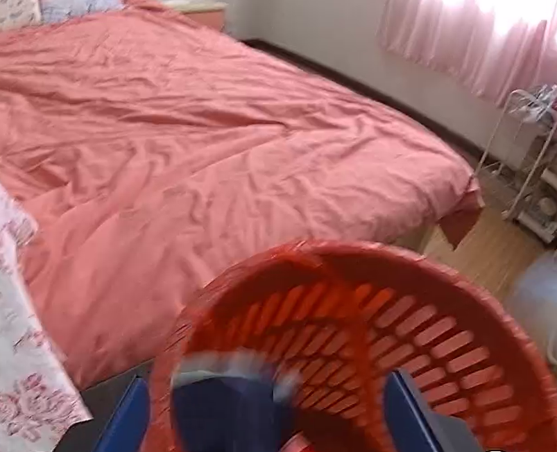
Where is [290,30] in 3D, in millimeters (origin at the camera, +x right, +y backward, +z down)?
(90, -2836, -1403)

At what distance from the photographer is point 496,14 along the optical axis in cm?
181.3

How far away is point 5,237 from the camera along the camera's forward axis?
273 mm

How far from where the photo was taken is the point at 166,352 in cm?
22.9

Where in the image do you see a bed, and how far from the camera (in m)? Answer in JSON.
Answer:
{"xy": [131, 132], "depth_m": 0.922}

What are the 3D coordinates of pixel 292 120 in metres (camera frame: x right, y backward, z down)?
(0.036, -1.066, -0.267)

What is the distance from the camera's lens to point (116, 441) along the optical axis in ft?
0.272

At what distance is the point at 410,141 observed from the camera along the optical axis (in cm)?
109.3

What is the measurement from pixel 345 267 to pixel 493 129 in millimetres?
2248

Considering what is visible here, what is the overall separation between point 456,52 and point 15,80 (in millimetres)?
2108

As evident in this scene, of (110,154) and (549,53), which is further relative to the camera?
(549,53)

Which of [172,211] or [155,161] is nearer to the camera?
[172,211]

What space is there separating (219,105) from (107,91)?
33.2 cm

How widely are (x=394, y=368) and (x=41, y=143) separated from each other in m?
0.842

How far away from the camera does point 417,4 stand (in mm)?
2115

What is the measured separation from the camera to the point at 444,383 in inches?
13.38

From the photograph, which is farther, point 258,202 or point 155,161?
point 155,161

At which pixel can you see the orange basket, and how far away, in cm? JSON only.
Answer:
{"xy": [513, 373], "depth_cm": 27.9}

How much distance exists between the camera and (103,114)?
0.988 meters
